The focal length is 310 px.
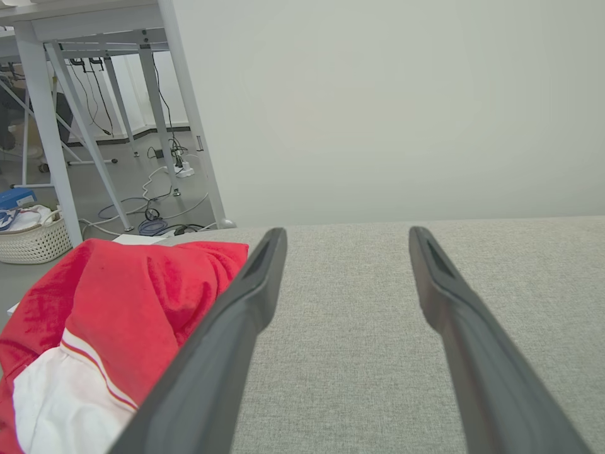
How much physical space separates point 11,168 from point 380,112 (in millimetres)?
2800

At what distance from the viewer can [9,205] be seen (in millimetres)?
1316

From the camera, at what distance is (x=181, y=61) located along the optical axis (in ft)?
2.028

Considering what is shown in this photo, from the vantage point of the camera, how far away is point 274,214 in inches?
30.45

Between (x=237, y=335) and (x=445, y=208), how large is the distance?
717 mm

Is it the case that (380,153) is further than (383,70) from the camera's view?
Yes

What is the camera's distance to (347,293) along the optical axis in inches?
13.02

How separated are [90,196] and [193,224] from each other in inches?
35.21

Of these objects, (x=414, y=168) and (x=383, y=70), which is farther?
(x=414, y=168)

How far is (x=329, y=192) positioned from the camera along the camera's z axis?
71.9cm

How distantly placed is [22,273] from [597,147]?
1.770 meters

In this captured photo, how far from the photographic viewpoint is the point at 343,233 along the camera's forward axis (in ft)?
1.491

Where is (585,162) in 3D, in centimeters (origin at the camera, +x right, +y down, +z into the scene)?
(61.0, -13.9, 58.6)

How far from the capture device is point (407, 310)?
0.298 metres

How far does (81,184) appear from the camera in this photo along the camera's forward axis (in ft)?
6.716

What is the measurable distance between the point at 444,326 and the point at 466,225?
1.387 ft

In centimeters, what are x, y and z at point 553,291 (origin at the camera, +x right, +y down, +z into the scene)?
(25.7, 6.7, 28.9)

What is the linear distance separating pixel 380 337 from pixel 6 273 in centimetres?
147.3

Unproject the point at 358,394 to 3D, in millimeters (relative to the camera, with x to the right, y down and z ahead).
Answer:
(44, 130, 237)

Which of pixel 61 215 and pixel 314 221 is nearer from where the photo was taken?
pixel 314 221

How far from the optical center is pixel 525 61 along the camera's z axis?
51.3 cm

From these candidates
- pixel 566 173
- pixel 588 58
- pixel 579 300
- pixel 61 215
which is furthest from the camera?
pixel 61 215

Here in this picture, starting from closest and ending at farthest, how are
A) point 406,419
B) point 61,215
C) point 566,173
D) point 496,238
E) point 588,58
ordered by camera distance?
point 406,419 → point 496,238 → point 588,58 → point 566,173 → point 61,215
